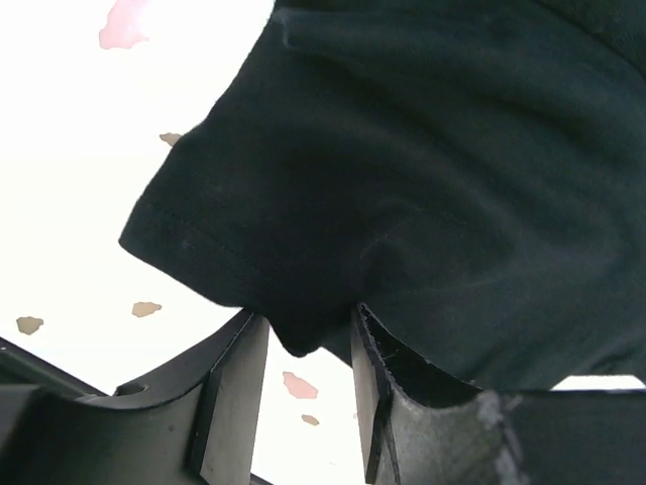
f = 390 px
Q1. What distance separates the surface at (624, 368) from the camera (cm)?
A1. The camera is 16.6 centimeters from the surface at (624, 368).

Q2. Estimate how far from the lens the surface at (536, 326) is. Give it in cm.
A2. The camera is 15.2 centimeters from the surface at (536, 326).

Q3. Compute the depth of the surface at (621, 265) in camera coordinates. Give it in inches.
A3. 5.5 inches or so.

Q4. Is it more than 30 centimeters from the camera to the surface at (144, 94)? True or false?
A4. False.

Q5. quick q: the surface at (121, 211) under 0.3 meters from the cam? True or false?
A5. True.

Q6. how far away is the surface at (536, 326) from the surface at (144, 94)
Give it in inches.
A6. Estimated: 6.3 inches.

